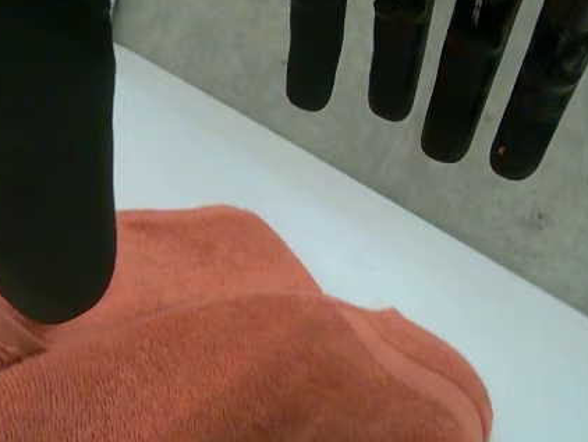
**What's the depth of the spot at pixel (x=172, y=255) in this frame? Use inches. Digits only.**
14.4

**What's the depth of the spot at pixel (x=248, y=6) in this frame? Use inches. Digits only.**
33.2

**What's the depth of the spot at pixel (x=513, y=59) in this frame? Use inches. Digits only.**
25.7

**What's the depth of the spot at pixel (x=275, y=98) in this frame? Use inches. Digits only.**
33.0

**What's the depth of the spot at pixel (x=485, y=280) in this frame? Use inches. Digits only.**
23.8

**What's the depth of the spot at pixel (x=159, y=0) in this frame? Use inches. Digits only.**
36.8

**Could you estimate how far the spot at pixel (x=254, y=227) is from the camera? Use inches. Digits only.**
15.6

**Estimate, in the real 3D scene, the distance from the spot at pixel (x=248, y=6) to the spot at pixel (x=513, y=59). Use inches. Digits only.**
15.8

